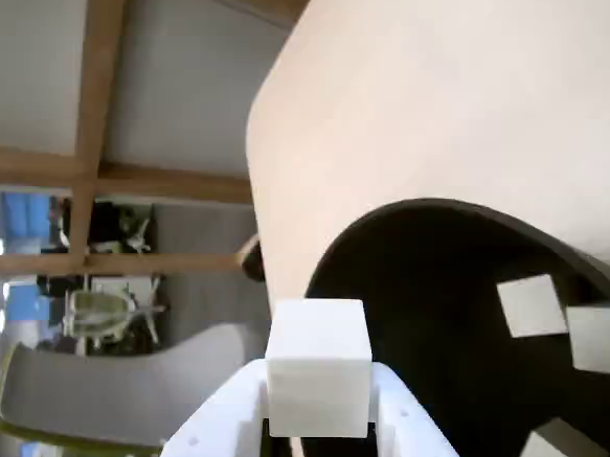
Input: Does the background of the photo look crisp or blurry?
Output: The background looks blurry.
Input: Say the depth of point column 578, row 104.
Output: 17.3cm.
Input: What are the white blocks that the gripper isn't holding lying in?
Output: A round black container
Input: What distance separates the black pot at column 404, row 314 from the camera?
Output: 20.2cm.
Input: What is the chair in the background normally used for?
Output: It is normally used for sitting on.
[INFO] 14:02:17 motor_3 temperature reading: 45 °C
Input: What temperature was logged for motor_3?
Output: The temperature logged for motor_3 was 45 °C.
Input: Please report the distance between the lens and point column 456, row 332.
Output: 20.9cm.
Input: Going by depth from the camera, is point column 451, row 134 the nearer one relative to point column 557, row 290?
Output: No.
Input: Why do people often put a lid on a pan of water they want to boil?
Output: A lid keeps the heat in, so the water boils sooner.
